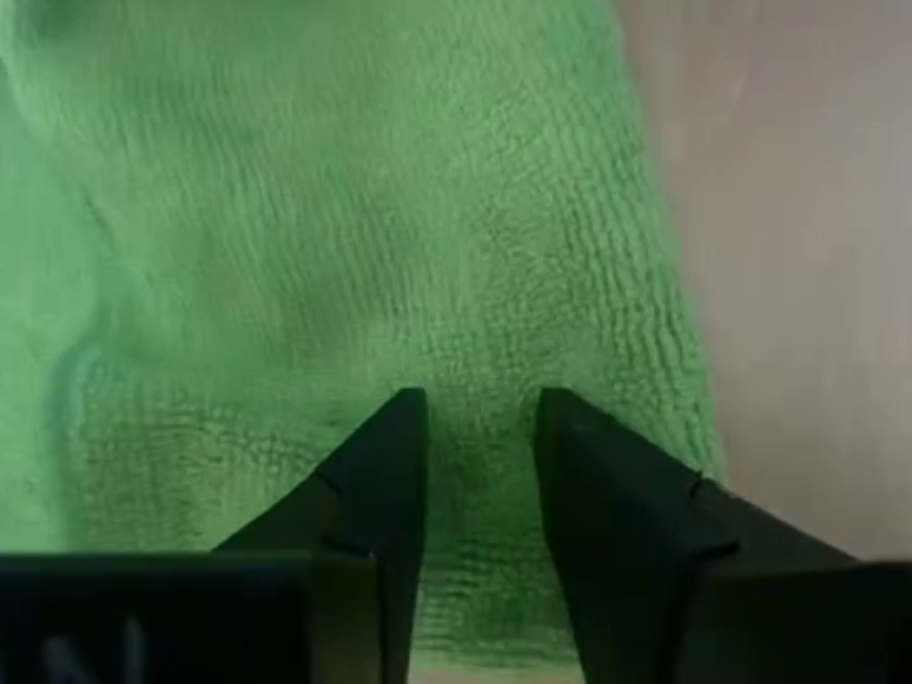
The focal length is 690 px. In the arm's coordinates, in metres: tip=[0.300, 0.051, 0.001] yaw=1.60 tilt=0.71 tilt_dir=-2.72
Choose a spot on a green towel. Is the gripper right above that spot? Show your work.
Green towel: pixel (273, 197)
Going straight down, the gripper lands at: (483, 431)
Gap right in the image ≈ -0.038 m
Gap up in the image ≈ 0.045 m
Image right, in the arm's axes = (cos(yaw), sin(yaw)) = (cos(1.60), sin(1.60)) = (-0.029, 1.000)
Image up, in the arm's axes = (-sin(yaw), cos(yaw)) = (-1.000, -0.029)
Move = gap right × image right + gap up × image up = -0.038 × (-0.029, 1.000) + 0.045 × (-1.000, -0.029) = (-0.044, -0.039) m
Target = tip + move = (0.300, 0.051) + (-0.044, -0.039) = (0.256, 0.012) m
Length of the move = √((-0.044)² + (-0.039)²) = 0.059 m
Lined up (within 0.02 m)? 0.059 ≥ 0.02, so no
